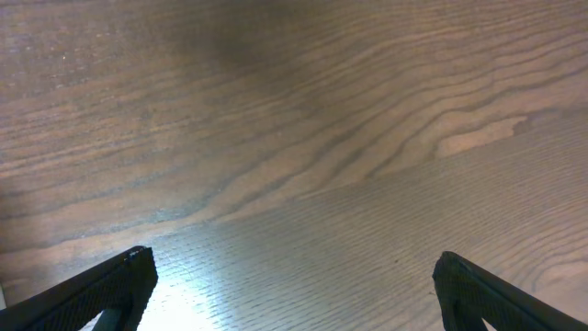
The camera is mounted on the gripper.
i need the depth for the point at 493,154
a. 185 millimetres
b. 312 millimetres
b
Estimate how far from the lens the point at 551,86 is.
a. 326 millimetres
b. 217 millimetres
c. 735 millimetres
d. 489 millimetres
a
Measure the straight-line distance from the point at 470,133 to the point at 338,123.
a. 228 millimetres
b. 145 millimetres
b
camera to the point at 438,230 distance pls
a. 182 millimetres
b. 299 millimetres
b
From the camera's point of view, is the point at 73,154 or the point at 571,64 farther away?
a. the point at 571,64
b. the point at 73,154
a
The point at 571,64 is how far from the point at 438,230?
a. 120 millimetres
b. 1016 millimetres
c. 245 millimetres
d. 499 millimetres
c
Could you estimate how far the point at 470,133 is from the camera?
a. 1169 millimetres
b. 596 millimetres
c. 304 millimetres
c
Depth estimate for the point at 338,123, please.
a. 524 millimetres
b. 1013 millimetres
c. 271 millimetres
c
